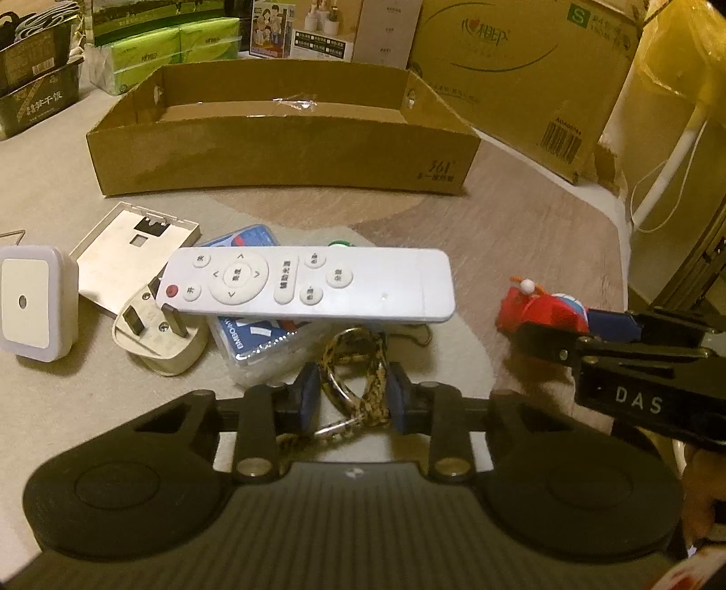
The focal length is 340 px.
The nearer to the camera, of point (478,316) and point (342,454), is point (342,454).
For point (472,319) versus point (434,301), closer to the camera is point (434,301).
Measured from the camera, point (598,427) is 166 mm away.
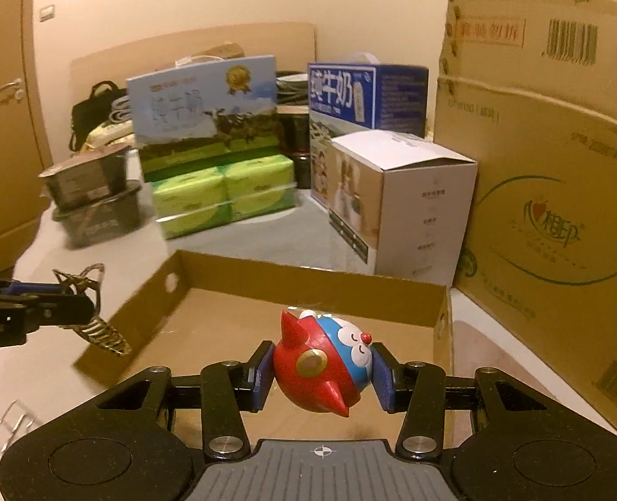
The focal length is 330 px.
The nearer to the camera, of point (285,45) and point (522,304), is point (522,304).
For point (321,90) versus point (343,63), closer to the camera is point (343,63).
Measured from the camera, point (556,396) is 255 mm away.
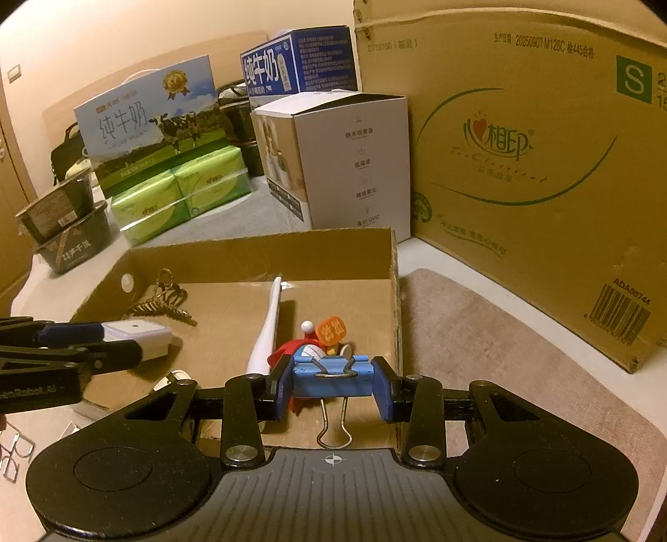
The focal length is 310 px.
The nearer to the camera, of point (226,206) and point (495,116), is point (495,116).
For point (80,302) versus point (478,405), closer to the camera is point (478,405).
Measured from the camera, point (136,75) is 1056 mm away.
